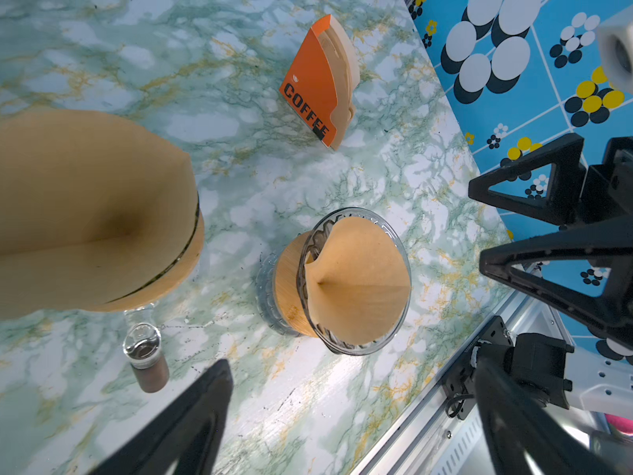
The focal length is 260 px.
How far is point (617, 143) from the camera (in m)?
0.182
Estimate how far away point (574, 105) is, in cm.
52.5
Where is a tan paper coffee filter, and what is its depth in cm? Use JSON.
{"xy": [77, 213], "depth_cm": 16.0}
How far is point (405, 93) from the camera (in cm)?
57.5
